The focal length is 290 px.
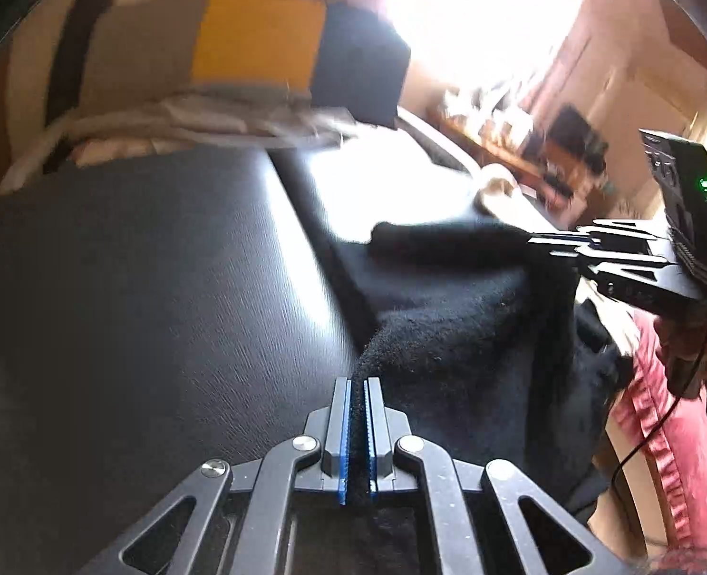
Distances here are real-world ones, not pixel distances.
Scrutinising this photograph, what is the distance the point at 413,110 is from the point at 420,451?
5.232ft

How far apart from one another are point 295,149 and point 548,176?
5.765 feet

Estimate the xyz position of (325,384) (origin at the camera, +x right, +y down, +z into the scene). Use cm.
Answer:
(-1.9, 6.7, 19.5)

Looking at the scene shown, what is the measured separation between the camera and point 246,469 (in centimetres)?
6.7

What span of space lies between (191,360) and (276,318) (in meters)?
0.072

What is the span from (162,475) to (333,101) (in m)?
1.052

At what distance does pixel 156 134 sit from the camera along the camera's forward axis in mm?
519

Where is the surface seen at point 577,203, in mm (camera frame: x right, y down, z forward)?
(1790, -713, 1782)

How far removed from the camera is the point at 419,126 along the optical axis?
3.262 ft

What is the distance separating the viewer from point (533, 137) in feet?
5.194

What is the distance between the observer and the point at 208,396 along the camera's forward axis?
162 mm

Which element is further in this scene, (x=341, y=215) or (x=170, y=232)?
(x=341, y=215)

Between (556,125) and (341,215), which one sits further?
(556,125)

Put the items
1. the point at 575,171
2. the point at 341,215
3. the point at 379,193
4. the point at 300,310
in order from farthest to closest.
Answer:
the point at 575,171
the point at 379,193
the point at 341,215
the point at 300,310

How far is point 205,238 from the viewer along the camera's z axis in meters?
0.251

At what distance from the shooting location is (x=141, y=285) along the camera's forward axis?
0.196m

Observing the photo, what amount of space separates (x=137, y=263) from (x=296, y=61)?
86.9 cm

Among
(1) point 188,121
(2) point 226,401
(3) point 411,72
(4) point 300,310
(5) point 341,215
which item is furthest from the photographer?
(3) point 411,72

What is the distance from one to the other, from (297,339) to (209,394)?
3.02 inches

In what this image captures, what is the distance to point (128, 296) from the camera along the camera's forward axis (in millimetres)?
186

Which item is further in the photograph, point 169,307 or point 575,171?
point 575,171

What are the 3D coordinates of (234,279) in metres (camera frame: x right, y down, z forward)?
(-0.099, -0.007, 0.231)

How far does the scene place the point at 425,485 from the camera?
0.060m
